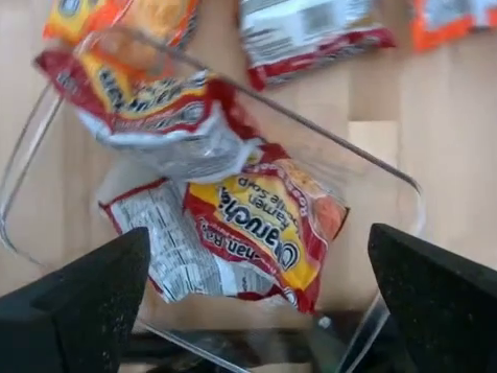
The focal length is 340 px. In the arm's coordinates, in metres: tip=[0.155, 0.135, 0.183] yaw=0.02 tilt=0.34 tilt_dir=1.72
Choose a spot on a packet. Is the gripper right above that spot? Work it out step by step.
Packet: at (267, 215)
Going straight down, the gripper lands at: (253, 207)
Gap right in the picture ≈ 0.010 m
Gap up in the picture ≈ -0.005 m
Picture right, in the arm's axes = (cos(yaw), sin(yaw)) = (cos(0.02), sin(0.02)) = (1.000, 0.020)
Picture up, in the arm's axes = (-sin(yaw), cos(yaw)) = (-0.020, 1.000)
Move = gap right · picture right + gap up · picture up = 0.010 · (1.000, 0.020) + (-0.005) · (-0.020, 1.000) = (0.010, -0.005) m
Goal = tip + move = (0.155, 0.135) + (0.010, -0.005) = (0.165, 0.130) m
Distance to move = √(0.010² + (-0.005)²) = 0.011 m
Lined up (within 0.02 m)? 0.011 < 0.02, so yes
